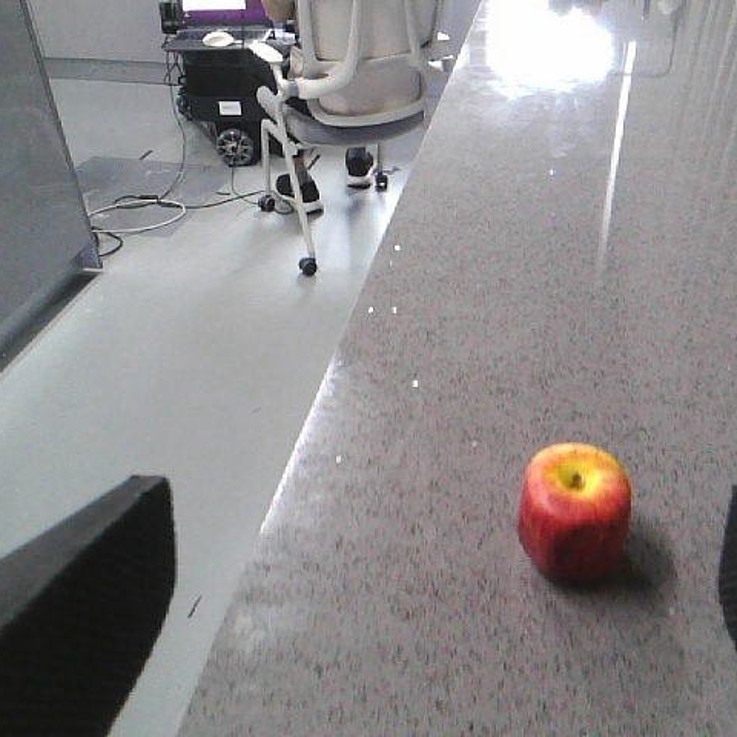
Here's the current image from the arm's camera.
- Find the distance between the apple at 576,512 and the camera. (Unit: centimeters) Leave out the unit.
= 41.5
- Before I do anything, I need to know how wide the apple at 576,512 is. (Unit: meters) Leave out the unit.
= 0.063
